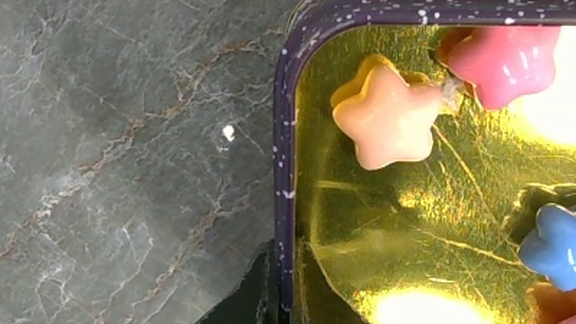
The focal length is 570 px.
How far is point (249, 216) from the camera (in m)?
0.173
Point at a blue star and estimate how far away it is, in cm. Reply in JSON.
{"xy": [568, 248], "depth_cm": 14.5}
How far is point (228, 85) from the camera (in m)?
0.161
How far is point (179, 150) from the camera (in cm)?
16.7
